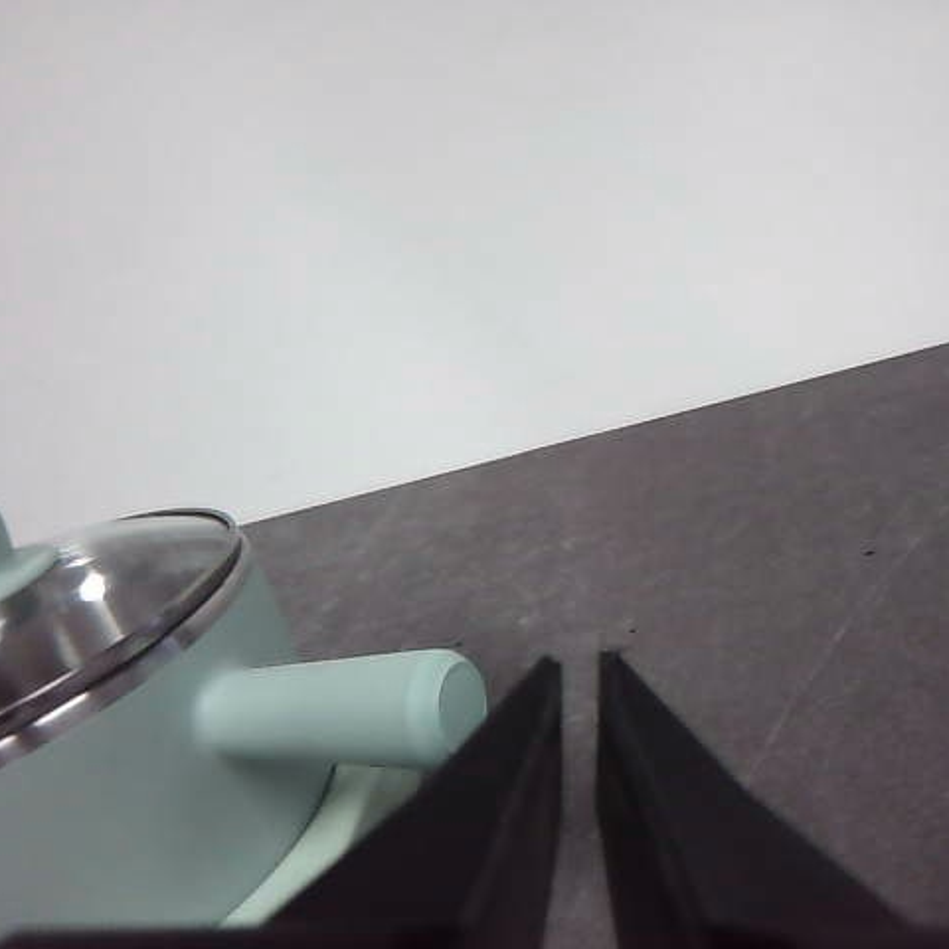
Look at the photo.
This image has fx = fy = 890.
The separation between the fingertips and the lid at [30, 621] measures 222 mm.
